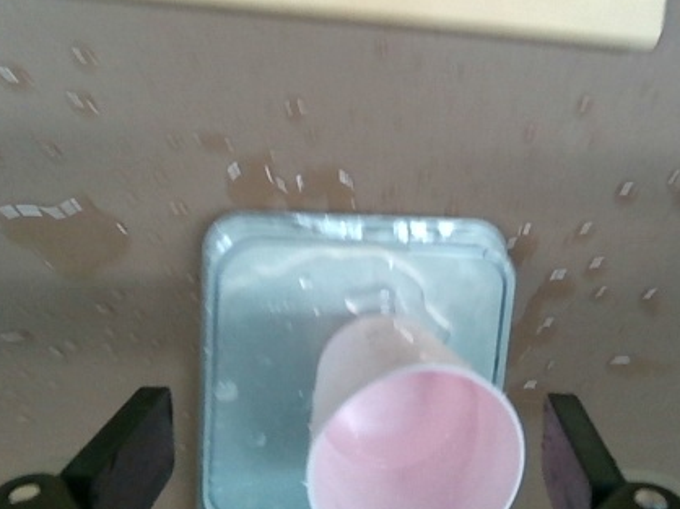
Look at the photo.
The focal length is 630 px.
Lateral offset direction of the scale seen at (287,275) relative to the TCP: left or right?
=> left
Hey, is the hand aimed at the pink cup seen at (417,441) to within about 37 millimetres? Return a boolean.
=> False
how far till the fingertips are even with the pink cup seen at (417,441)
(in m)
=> 0.10
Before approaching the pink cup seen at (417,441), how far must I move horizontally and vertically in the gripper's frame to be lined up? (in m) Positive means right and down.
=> (0.02, 0.06)
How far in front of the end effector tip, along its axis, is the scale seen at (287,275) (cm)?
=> 12
